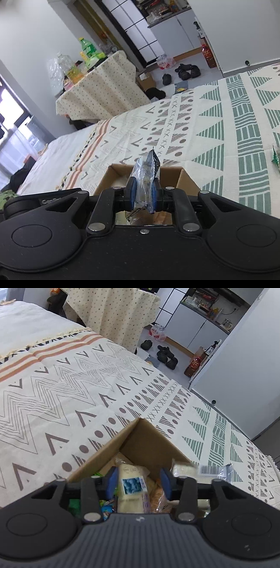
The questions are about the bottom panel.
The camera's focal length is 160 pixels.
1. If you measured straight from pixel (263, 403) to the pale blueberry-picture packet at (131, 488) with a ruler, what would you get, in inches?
About 63.1 inches apart.
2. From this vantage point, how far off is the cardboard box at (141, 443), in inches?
Roughly 9.5 inches from the viewpoint.
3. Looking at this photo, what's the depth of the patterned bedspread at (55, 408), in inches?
The depth is 11.1 inches.
